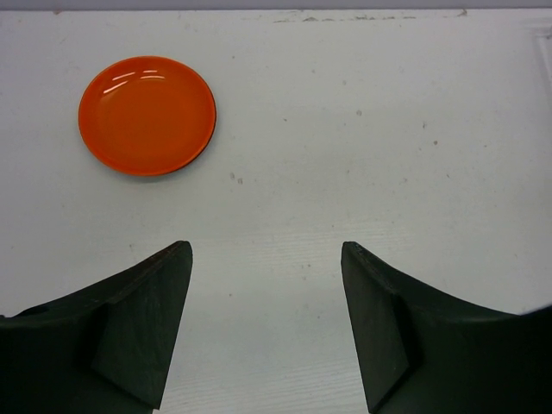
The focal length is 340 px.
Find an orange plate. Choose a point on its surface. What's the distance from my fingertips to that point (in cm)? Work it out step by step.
Where the fingertips would meet: pixel (265, 248), depth ≈ 14.9 cm
Orange plate: pixel (147, 115), depth ≈ 39.6 cm
Forward = object depth - fingertip depth = 39.6 - 14.9 = 24.7 cm
Right of the fingertips ≈ -14.9 cm
Down from the fingertips ≈ -13.0 cm
Total distance = √(forward² + right² + down²) = √(24.7² + (-14.9)² + (-13.0)²) = 31.6 cm
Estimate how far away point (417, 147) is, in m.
0.433
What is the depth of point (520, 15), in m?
0.497
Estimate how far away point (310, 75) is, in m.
0.440
